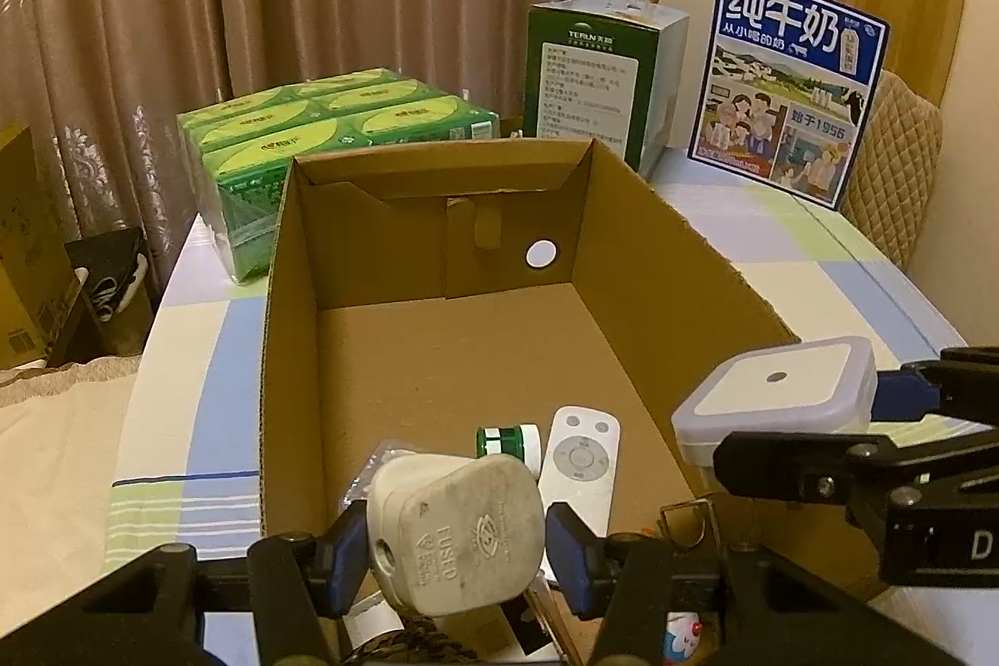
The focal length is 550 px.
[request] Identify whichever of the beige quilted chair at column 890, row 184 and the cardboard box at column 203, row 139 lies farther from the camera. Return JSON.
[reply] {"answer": "beige quilted chair"}
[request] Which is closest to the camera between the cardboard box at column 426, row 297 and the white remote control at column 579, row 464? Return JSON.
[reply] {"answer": "white remote control"}
